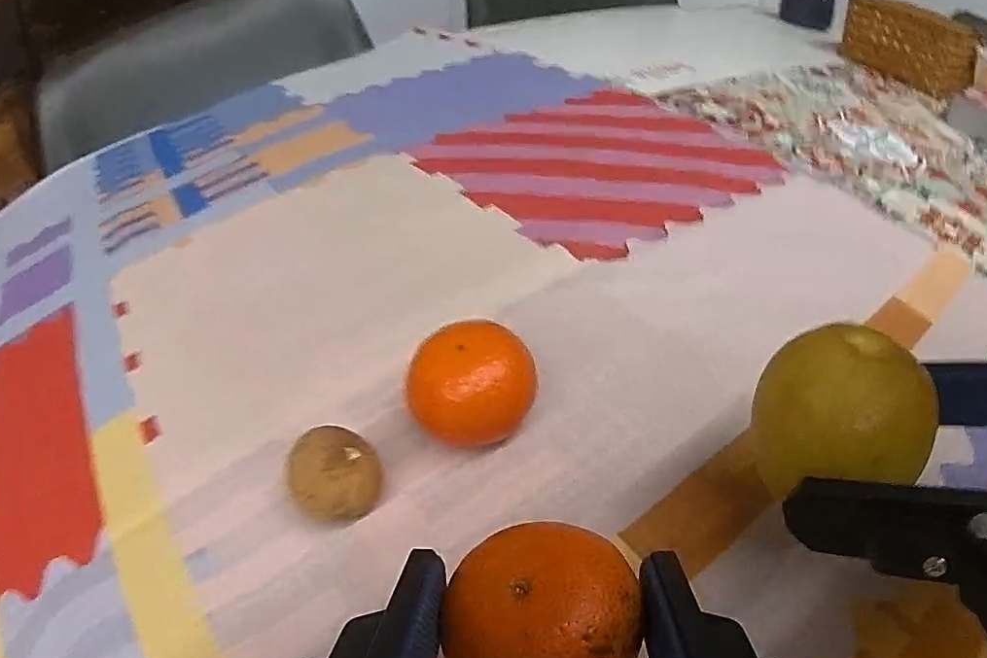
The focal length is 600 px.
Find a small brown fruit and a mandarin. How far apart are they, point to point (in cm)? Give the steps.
Small brown fruit: at (334, 473), depth ≈ 15.7 cm
Mandarin: at (471, 385), depth ≈ 16.7 cm
Offset across the image ≈ 4.4 cm
Depth offset = 16.7 - 15.7 = 1.0 cm
Distance = √(offset across the image² + depth offset²) = √(4.4² + 1.0²) = 4.5 cm
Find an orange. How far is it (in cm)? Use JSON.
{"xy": [543, 621], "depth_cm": 10.5}
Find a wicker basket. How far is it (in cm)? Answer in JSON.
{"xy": [908, 41], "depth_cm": 51.7}
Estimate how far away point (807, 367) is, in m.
0.127
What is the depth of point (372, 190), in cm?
30.4
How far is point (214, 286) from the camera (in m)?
0.250
